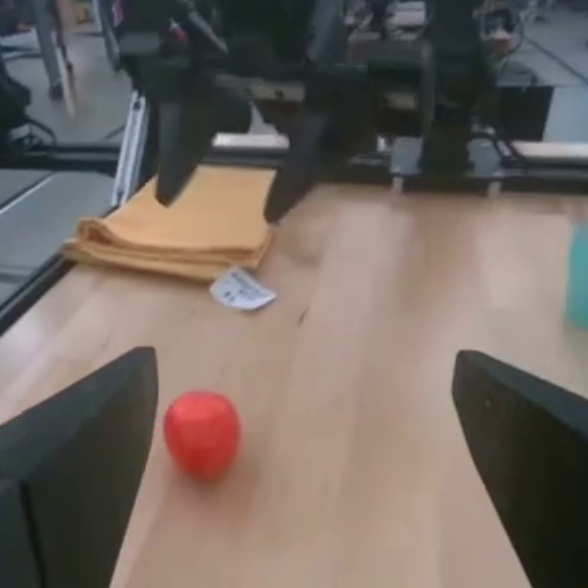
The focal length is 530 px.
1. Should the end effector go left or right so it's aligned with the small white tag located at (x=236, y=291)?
left
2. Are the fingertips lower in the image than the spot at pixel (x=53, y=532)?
no
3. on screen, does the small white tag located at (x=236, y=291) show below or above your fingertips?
above
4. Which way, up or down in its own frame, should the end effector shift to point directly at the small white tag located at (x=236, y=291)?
down
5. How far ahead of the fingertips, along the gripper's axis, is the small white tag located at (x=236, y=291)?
around 32 cm
